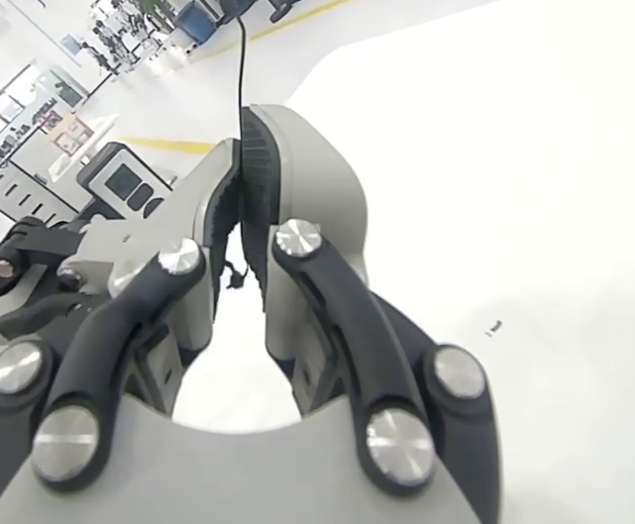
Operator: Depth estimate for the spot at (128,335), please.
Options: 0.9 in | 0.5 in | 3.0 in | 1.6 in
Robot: 3.0 in
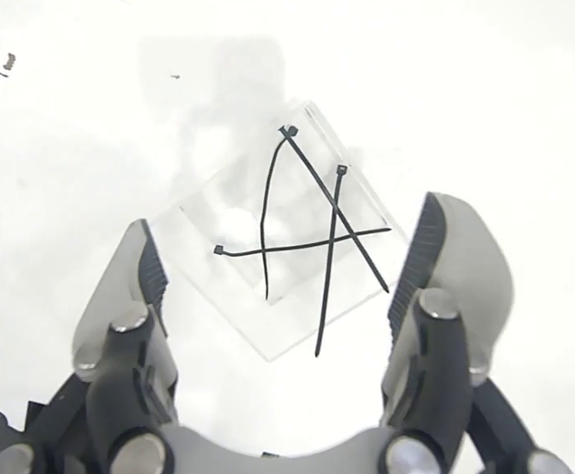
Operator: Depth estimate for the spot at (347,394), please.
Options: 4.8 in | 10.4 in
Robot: 10.4 in
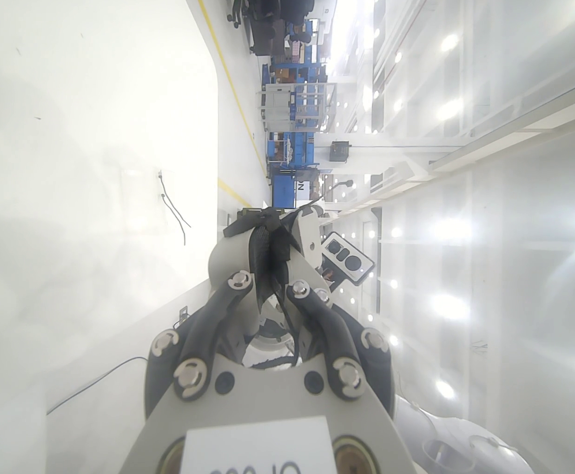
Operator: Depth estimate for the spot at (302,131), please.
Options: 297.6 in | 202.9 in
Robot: 202.9 in
